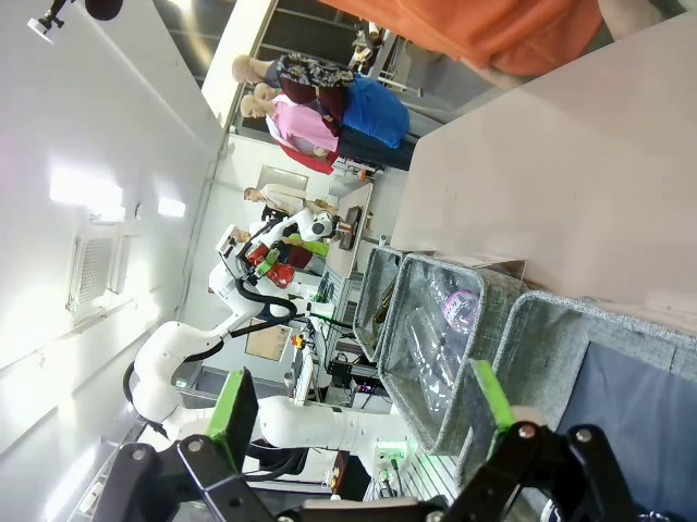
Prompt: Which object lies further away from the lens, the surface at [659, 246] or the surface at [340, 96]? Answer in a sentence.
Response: Checking the surface at [659, 246] against the surface at [340, 96], the farther from the camera turns out to be the surface at [340, 96].

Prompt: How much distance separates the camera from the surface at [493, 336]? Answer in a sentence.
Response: The surface at [493, 336] has a depth from the camera of 0.40 meters.

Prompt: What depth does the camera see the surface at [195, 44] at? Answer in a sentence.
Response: The surface at [195, 44] has a depth from the camera of 4.15 meters.

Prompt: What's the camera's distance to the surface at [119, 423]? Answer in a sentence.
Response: The surface at [119, 423] has a depth from the camera of 3.47 meters.

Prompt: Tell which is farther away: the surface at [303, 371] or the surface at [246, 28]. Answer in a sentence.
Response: Ranking the surface at [303, 371] and the surface at [246, 28] by depth, the farther comes out as the surface at [246, 28].

